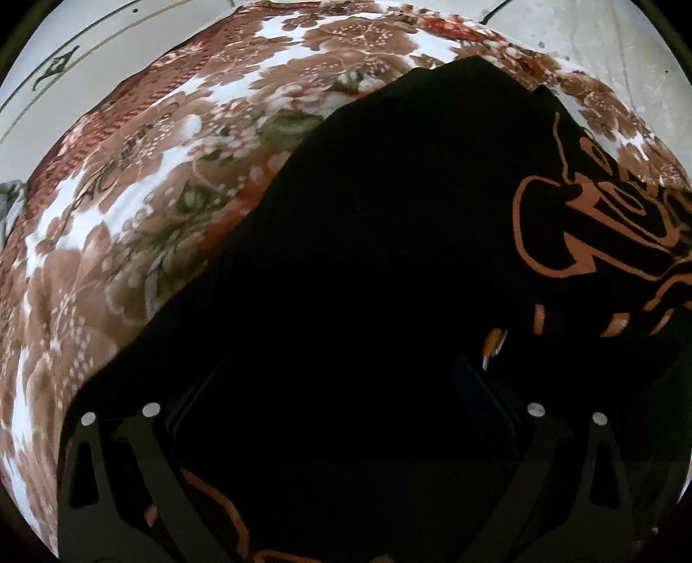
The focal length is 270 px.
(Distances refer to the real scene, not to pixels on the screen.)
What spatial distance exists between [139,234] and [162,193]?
3.9cm

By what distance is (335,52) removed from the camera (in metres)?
0.287

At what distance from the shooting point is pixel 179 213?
155mm

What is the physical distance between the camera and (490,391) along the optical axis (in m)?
0.081

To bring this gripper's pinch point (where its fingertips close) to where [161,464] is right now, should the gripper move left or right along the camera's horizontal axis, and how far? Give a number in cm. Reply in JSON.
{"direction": "left", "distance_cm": 4.7}

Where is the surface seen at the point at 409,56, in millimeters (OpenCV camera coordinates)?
(92, -322, 272)

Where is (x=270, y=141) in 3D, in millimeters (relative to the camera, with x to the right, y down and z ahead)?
(-59, -110, 184)

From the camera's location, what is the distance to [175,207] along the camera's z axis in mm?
157

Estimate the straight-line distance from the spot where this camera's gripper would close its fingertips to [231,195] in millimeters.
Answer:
126

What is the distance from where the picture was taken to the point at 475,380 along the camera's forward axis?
9.1 centimetres

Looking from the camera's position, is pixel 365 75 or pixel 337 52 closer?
pixel 365 75

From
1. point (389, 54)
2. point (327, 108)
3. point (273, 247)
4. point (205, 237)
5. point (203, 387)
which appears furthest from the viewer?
point (389, 54)

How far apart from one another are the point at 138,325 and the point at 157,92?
397 millimetres

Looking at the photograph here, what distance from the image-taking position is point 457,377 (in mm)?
104

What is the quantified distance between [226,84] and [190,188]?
202 millimetres

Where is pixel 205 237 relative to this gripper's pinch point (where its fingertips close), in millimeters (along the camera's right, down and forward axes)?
(-87, -63, 16)

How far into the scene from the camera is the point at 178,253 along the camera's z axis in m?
0.139

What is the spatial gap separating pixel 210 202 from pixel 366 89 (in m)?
0.182

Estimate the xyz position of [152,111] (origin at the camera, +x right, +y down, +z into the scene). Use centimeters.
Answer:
(-26.6, -23.4, 23.5)

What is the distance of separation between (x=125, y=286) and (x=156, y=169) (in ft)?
0.383

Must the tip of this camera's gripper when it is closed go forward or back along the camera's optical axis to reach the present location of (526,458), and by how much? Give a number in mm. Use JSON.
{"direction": "back", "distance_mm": 84}

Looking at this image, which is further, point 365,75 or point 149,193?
point 365,75

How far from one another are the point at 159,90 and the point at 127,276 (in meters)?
0.365

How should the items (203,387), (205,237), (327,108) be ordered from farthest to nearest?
(327,108)
(205,237)
(203,387)

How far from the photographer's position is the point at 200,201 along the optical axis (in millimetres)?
159

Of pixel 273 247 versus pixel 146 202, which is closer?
pixel 273 247

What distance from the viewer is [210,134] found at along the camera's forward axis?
0.192 meters
